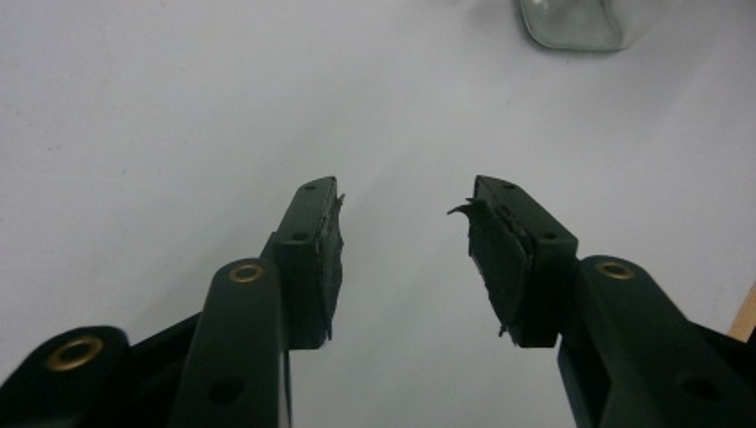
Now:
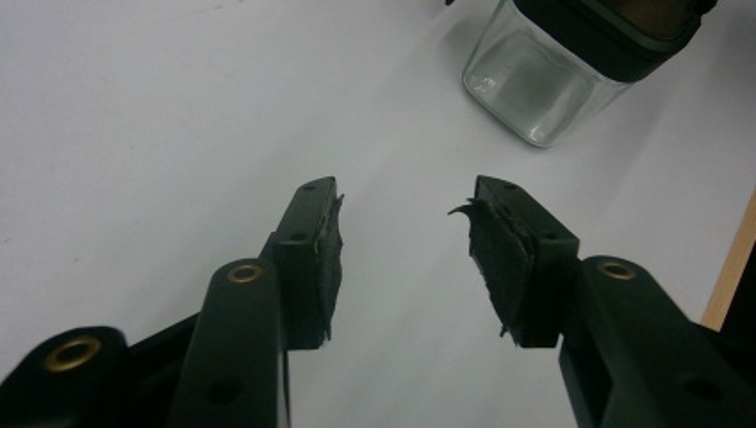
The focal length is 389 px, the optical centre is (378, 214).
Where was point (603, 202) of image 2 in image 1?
[651, 171]
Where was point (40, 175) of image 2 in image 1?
[92, 88]
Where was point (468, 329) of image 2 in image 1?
hidden
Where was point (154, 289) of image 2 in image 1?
[196, 208]
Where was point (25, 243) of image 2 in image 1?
[76, 151]
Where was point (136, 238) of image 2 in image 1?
[182, 157]
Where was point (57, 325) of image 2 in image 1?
[102, 232]
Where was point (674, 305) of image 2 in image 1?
on the gripper
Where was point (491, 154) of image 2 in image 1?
[539, 112]
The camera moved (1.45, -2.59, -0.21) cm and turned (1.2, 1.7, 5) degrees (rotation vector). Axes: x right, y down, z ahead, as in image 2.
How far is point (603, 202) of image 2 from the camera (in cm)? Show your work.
Match in image 1: (651, 171)
Lens distortion: small
Corrected for the turn = (651, 171) rotated by (-1.2, -1.7, -5) degrees = (629, 157)
Shift in y = 157 - 202 = -45 px
Pixels from centre = 157 - 214 = -57 px
Depth = (focal length * move down - pixels from centre * move ahead) / shift = (389 * (-2.59) - (-57) * (-0.21)) / (-45) = (-1007.51 - 11.97) / (-45) = -1019.48 / (-45) = 22.7 cm
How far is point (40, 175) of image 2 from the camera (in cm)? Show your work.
Match in image 1: (92, 88)
Lens distortion: small
Corrected for the turn = (92, 88) rotated by (-1.2, -1.7, -5) degrees = (66, 120)
Shift in y = 120 - 175 = -55 px
Pixels from centre = 120 - 214 = -94 px
Depth = (focal length * move down - pixels from centre * move ahead) / shift = (389 * (-2.59) - (-94) * (-0.21)) / (-55) = (-1007.51 - 19.74) / (-55) = -1027.25 / (-55) = 18.7 cm
